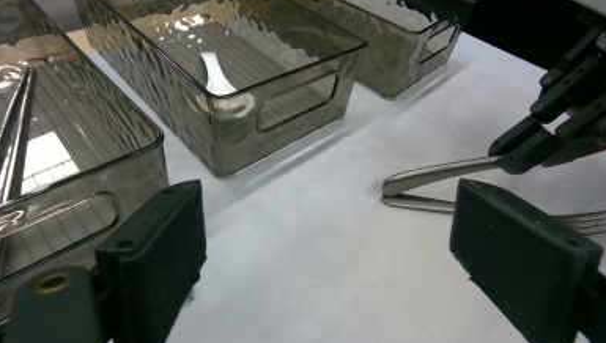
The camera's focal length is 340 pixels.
Q: What's the distance to the spot at pixel (x=400, y=257) from the camera position (centimetres)? Digits only.
A: 23.9
Q: Distance of the spot at pixel (x=526, y=189) from the lens (centimetres)? Digits only.
A: 30.7
Q: Would the spot at pixel (x=279, y=279) be farther from the viewpoint than the spot at pixel (x=365, y=165)?
A: no
Q: Tell me the distance from the viewpoint to the spot at pixel (x=584, y=172). Use centimetres. Digits only.
A: 33.7
Q: does the spot at pixel (x=351, y=239) sit further than 40cm away from the lens
A: no
